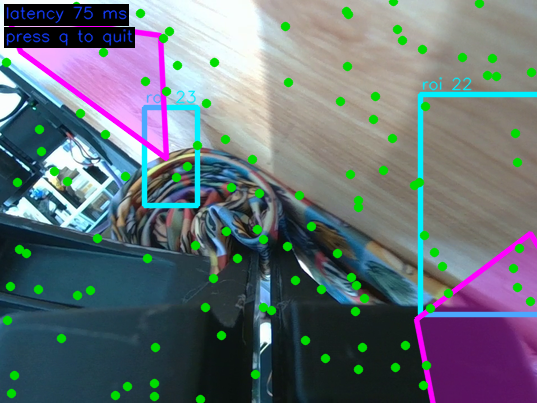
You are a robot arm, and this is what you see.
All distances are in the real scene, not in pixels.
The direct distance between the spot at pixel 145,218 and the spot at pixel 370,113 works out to 10 centimeters.
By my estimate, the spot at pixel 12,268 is 12 centimeters from the camera.
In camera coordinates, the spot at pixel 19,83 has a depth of 48 centimeters.
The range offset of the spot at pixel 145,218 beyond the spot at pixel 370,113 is 7 centimeters.
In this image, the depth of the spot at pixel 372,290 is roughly 12 centimeters.
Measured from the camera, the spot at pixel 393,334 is 3 centimeters away.
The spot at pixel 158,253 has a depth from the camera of 12 centimeters.
